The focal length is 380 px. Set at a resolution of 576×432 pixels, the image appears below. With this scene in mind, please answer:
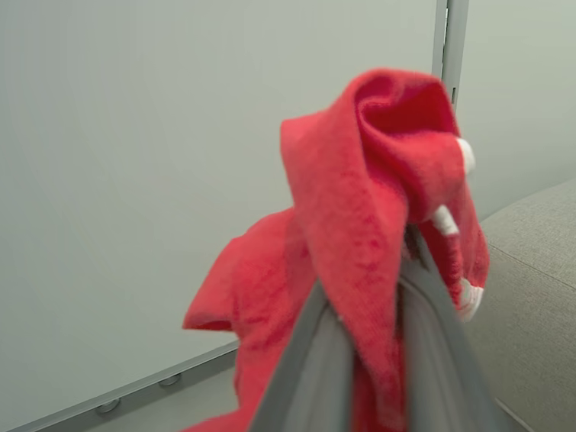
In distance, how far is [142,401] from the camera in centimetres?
72.0

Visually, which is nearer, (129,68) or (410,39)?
(129,68)

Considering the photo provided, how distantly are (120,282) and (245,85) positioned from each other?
0.335 m

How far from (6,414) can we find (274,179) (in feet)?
1.655

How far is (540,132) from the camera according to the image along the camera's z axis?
889 millimetres

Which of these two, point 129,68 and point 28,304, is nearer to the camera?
point 129,68

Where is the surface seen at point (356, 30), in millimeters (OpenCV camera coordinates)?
(110, -303, 578)

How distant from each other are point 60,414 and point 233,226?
382mm

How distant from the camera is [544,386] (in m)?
0.411

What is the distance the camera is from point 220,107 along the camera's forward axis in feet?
1.790

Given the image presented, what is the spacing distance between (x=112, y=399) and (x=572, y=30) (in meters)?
1.256

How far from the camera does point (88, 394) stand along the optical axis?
64.8 centimetres

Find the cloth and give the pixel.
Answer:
[367,161]

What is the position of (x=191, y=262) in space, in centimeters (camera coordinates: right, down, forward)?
(-14.4, 7.0, 62.7)

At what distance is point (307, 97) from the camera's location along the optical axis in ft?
1.941

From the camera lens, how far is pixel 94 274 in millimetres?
574

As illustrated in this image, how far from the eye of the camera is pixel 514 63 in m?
0.748

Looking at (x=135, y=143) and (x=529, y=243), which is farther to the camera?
(x=135, y=143)
